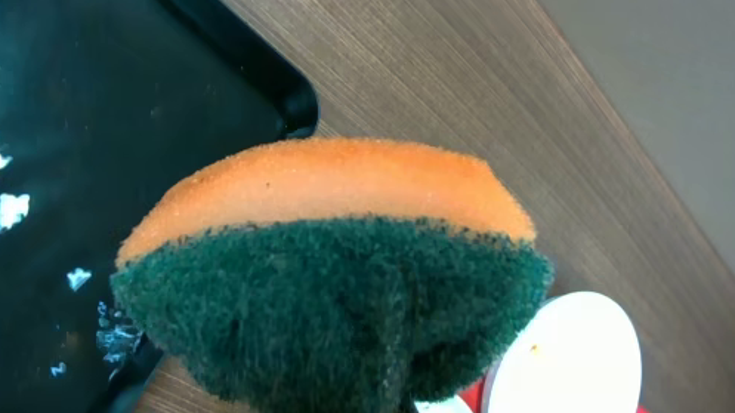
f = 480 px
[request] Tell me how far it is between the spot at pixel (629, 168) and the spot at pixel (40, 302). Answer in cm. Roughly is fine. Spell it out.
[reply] fifty-four centimetres
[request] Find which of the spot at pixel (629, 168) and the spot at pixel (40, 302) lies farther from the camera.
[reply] the spot at pixel (629, 168)
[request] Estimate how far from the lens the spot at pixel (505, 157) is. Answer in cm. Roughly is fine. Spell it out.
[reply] forty-three centimetres
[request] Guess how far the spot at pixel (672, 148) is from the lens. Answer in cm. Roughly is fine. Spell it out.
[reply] fifty-three centimetres
